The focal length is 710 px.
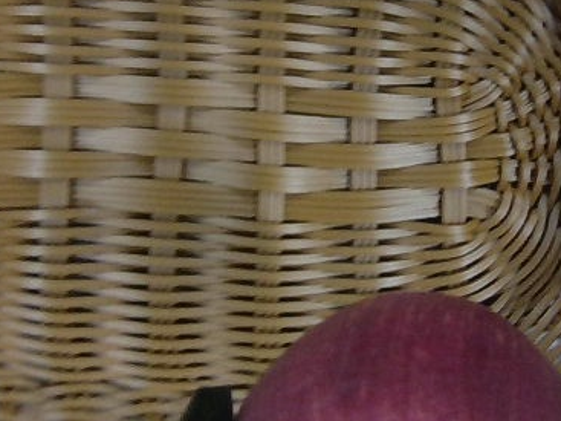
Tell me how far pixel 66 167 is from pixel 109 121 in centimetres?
1.9

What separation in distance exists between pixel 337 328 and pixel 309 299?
100mm

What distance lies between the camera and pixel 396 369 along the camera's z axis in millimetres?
125

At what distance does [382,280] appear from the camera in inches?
9.52

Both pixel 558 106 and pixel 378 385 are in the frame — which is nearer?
pixel 378 385

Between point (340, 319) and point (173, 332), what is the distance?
0.355 ft

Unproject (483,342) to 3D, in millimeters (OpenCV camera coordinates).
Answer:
(38, 25, 133)

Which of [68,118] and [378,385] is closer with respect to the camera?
[378,385]

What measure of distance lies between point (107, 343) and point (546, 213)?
15.4 cm

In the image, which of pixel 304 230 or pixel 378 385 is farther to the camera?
pixel 304 230

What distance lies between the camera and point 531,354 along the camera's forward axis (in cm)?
13.6

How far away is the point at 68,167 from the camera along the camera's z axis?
228 mm

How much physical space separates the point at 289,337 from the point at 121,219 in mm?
68

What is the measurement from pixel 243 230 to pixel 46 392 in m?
0.08

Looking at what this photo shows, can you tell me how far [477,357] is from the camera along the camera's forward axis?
129 millimetres

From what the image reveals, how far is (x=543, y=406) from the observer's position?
124mm

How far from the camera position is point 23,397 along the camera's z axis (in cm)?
23.7

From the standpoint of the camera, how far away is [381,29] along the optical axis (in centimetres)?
22.3

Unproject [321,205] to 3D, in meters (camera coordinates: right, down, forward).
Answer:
(0.014, -0.002, 0.236)

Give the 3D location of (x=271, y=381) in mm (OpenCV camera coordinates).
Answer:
(-2, 33, 141)

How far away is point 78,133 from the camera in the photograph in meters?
0.23
